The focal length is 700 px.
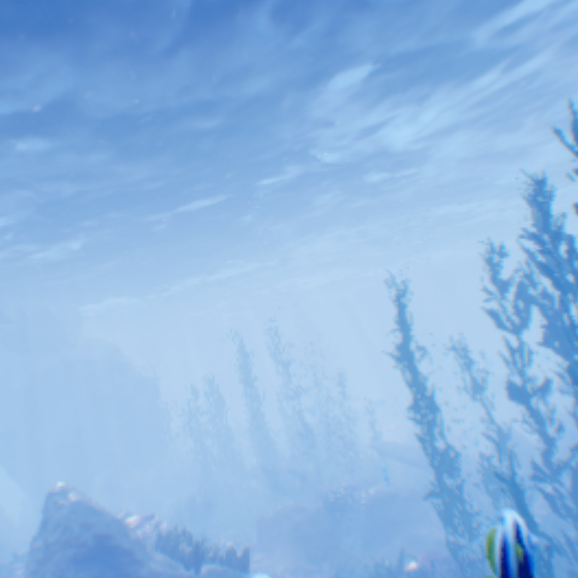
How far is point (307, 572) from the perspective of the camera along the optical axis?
837 inches

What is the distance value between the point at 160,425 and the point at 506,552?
36.4m

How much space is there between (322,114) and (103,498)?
2410cm

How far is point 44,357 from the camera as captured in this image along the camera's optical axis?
123 feet

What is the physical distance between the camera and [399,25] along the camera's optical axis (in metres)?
15.4

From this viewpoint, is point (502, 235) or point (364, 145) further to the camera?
point (502, 235)

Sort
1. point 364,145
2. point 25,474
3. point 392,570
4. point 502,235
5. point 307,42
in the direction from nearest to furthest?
point 307,42 < point 392,570 < point 364,145 < point 25,474 < point 502,235

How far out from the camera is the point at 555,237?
12.2 m

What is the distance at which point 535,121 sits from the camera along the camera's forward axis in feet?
87.8

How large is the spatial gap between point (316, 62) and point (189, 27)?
4.10 meters

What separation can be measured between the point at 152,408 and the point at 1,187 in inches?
888

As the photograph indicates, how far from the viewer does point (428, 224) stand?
44828 millimetres

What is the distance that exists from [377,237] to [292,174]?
2056 cm

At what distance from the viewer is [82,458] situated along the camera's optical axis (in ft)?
119

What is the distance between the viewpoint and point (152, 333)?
71.0m

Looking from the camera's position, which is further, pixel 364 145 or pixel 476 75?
pixel 364 145

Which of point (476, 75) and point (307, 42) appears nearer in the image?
point (307, 42)

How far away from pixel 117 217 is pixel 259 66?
11.1 m

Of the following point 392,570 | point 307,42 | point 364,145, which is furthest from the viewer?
point 364,145

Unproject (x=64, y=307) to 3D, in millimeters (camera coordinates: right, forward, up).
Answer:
(-13171, 39368, -930)

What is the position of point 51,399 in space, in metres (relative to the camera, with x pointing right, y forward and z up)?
(-12.85, 36.60, -5.73)

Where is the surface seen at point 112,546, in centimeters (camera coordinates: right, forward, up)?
(-375, 1464, -523)

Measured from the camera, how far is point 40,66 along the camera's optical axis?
501 inches
